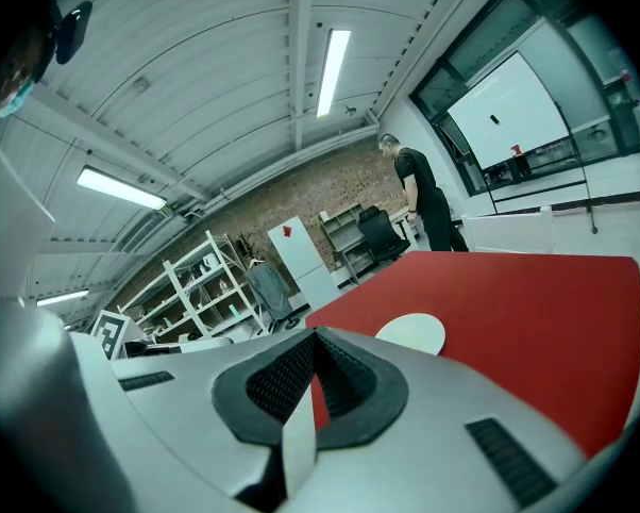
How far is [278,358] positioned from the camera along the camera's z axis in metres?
0.07

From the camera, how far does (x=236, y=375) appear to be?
53 mm

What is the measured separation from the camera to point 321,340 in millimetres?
95

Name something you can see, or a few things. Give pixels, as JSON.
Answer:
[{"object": "red cloth", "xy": [548, 319]}, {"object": "plate", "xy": [410, 332]}]

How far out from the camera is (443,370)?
1.89 inches

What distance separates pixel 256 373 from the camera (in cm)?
5.6

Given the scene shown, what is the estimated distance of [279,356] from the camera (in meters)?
0.07

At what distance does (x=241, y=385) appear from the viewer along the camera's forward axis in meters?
0.05

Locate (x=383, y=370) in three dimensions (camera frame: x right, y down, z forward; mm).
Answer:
(27, 49, 57)

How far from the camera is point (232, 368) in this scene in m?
0.06
